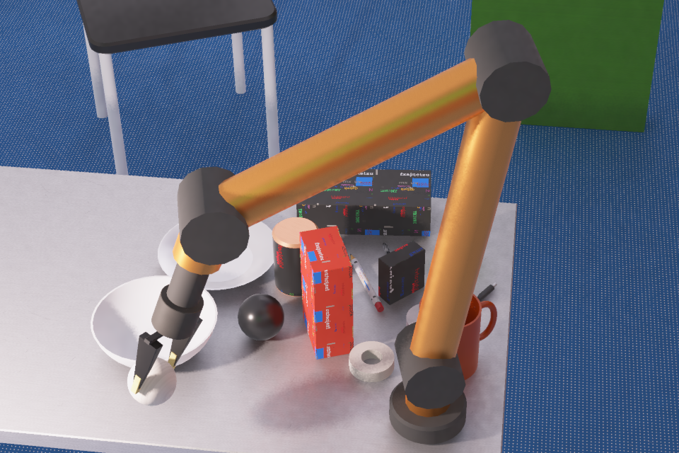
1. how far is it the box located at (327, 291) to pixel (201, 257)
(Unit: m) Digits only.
0.35
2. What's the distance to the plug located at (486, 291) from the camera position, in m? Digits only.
2.20
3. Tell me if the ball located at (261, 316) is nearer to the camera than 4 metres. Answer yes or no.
yes
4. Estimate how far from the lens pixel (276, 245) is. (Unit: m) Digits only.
2.16
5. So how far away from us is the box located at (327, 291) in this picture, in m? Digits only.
2.02
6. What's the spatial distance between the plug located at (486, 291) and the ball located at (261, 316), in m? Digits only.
0.37
